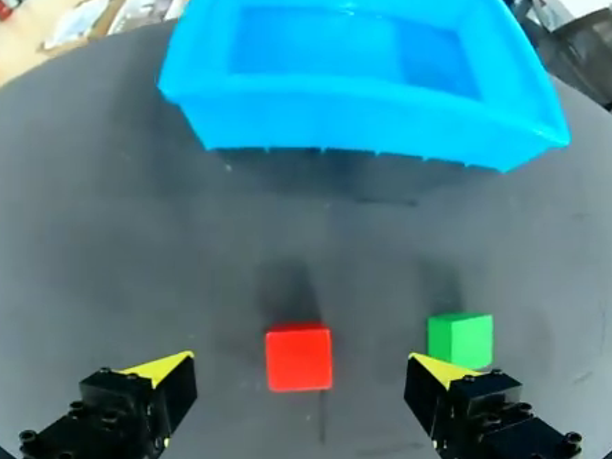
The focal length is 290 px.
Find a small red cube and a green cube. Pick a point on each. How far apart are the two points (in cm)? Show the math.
Small red cube: pixel (298, 348), depth ≈ 13.0 cm
Green cube: pixel (461, 337), depth ≈ 13.5 cm
Difference in the image plane ≈ 8.7 cm
Depth difference = 13.5 − 13.0 = 0.5 cm
Straight-line distance = √(difference in the image plane² + depth difference²) = √(8.7² + 0.5²) = 8.7 cm
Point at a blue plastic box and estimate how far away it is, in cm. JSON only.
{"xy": [308, 43], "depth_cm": 18.2}
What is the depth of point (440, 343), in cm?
14.7
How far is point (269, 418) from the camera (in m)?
0.152
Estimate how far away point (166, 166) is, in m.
0.169
